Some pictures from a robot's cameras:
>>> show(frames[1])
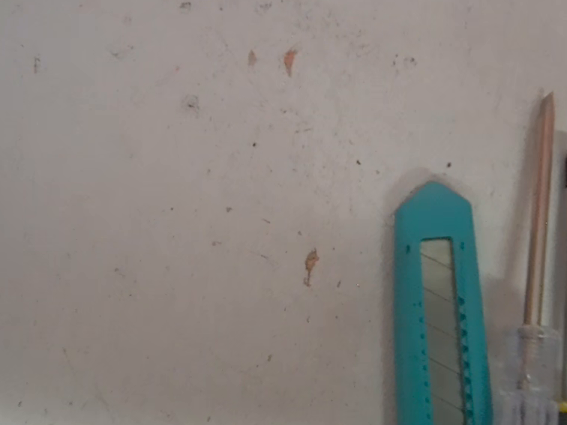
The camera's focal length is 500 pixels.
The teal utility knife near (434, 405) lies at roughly 141 mm from the camera.
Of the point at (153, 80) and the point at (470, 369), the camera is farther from the point at (153, 80).
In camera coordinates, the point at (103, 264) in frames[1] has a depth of 170 mm.
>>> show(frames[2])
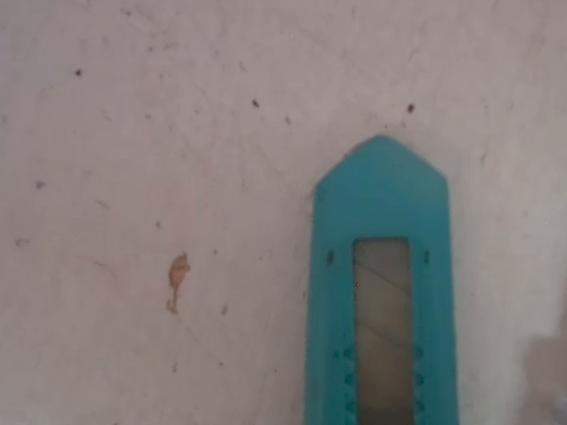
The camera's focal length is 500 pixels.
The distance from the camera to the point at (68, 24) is 106 mm.
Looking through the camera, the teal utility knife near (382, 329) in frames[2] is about 85 mm away.
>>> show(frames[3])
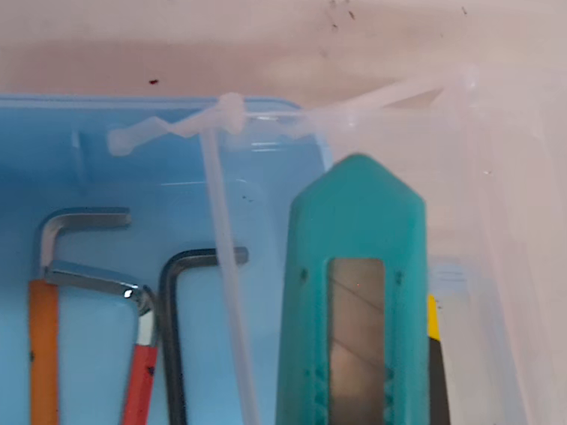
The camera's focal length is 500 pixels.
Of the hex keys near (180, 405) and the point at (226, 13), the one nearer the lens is the hex keys near (180, 405).
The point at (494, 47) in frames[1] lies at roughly 165 mm from the camera.
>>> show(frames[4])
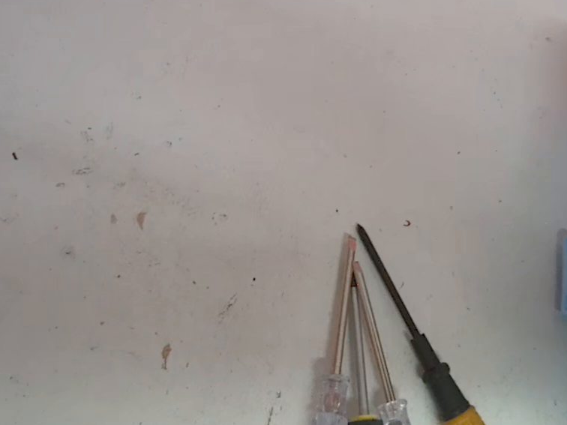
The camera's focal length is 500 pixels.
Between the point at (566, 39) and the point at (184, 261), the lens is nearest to the point at (184, 261).
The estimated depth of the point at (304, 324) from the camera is 256 mm.
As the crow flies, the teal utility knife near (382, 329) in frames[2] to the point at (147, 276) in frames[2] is 47 mm.
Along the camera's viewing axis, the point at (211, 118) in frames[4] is 286 mm out.
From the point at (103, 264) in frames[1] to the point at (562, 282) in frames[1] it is 147 mm.
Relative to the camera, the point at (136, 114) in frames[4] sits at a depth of 278 mm.
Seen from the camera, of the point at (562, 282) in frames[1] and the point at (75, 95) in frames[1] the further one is the point at (75, 95) in frames[1].
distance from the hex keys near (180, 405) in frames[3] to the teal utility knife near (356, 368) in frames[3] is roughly 179 mm
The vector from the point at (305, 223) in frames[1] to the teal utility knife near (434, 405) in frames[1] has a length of 66 mm.
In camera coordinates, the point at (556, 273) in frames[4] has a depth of 297 mm.
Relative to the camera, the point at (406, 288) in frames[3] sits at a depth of 81 mm.
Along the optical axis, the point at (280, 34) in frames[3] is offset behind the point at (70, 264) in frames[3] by 80 mm.
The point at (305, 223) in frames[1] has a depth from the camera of 163 mm.
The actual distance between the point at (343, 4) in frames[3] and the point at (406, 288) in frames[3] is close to 296 mm.
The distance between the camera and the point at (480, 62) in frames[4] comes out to 341 mm.
